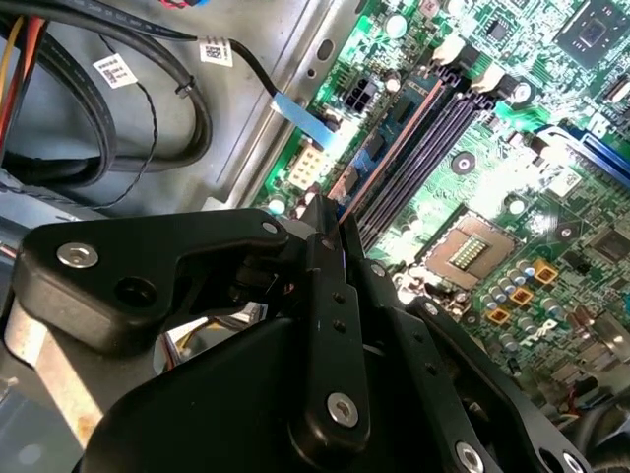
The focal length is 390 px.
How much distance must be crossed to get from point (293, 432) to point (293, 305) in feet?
0.13

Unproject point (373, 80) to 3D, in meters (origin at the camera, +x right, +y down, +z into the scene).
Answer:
(0.027, -0.070, 0.175)

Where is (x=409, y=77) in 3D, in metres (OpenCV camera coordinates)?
(0.043, -0.070, 0.172)

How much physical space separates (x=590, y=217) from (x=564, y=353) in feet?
0.35

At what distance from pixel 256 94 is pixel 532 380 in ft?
0.86

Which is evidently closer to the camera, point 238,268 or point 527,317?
point 238,268

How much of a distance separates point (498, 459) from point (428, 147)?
137mm

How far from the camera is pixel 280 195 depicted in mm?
202

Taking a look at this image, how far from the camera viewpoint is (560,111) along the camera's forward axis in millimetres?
182

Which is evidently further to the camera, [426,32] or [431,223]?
[431,223]

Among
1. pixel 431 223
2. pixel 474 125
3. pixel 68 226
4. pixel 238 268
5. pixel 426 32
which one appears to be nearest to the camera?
pixel 68 226

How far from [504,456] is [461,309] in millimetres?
163

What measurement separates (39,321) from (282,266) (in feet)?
0.19

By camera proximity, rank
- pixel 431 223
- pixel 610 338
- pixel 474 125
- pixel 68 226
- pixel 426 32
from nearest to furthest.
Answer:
pixel 68 226, pixel 426 32, pixel 474 125, pixel 431 223, pixel 610 338

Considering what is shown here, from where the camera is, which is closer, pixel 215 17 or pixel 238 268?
pixel 238 268

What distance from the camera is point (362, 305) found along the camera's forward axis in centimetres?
11.1

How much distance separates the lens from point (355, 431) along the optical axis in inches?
2.39

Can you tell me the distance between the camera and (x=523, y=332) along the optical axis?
25.4 centimetres

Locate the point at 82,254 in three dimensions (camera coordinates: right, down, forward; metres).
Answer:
(-0.042, 0.003, 0.069)

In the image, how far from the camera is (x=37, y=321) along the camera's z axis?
6.6 cm

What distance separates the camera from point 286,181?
0.20 m

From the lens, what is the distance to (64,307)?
64 millimetres

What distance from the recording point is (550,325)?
251 mm
